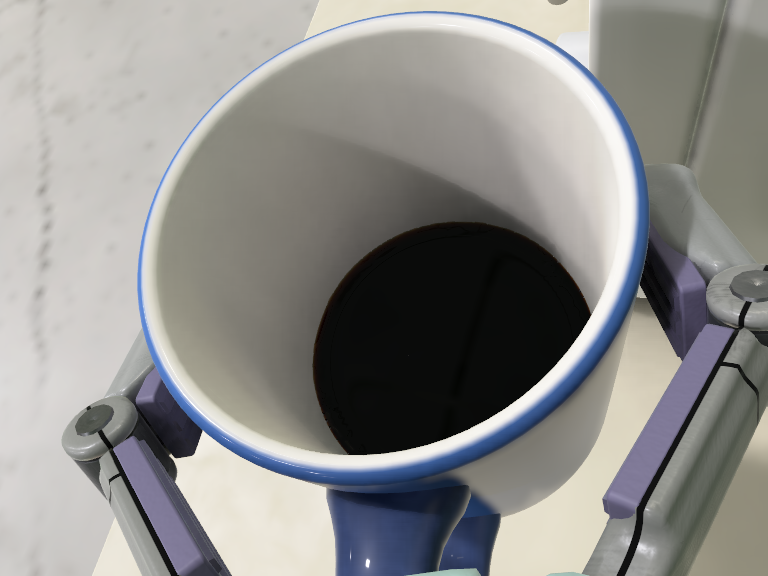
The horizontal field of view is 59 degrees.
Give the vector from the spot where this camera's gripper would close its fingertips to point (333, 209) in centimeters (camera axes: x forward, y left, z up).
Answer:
(2.8, 1.7, 1.5)

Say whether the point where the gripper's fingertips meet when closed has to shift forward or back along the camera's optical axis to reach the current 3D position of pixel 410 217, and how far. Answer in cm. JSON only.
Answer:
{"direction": "forward", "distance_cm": 4.4}

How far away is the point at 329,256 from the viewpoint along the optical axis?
16.8 centimetres

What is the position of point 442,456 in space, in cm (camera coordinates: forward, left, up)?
(8.6, -0.7, -2.1)

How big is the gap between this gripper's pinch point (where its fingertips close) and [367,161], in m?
0.03

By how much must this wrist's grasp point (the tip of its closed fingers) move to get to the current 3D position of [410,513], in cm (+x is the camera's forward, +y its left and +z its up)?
(-3.4, 0.1, -3.5)

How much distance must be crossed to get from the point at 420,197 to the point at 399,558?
9.5 centimetres

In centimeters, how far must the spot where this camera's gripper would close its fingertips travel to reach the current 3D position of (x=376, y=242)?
4.9

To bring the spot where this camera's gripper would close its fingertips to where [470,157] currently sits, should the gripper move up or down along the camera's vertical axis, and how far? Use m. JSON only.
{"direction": "up", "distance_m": 0.026}

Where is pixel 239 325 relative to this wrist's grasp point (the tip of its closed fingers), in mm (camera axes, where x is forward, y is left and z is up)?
(6, 34, -10)

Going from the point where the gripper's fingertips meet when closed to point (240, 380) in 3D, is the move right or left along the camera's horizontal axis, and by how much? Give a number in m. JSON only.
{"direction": "left", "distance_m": 0.031}

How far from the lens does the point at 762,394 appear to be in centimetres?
8.3

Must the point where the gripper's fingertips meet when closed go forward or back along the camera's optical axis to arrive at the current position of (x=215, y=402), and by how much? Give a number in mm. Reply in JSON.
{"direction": "back", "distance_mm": 30}

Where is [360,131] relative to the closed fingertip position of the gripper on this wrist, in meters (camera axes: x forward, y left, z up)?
(0.011, 0.010, 0.030)

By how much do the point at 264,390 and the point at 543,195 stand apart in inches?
2.77

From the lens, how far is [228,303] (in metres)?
0.13

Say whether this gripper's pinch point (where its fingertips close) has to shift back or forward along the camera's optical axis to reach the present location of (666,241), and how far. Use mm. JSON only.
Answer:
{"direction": "back", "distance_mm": 27}

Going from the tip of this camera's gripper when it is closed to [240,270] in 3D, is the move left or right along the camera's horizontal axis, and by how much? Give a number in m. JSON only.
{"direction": "left", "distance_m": 0.034}

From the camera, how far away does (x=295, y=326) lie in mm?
162

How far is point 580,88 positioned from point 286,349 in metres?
0.09
